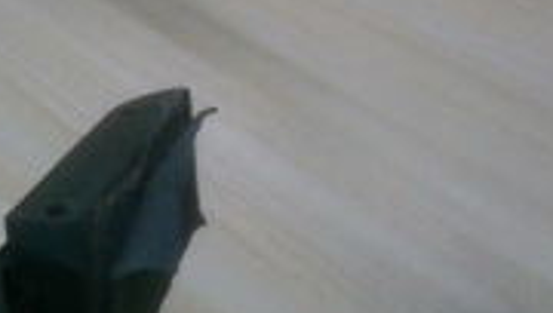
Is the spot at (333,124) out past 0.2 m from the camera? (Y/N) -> N
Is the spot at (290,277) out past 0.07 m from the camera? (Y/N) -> Y
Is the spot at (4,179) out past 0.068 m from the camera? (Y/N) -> Y
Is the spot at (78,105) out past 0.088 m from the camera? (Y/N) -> Y
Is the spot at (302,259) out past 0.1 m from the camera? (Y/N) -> Y
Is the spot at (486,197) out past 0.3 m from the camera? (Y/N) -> N
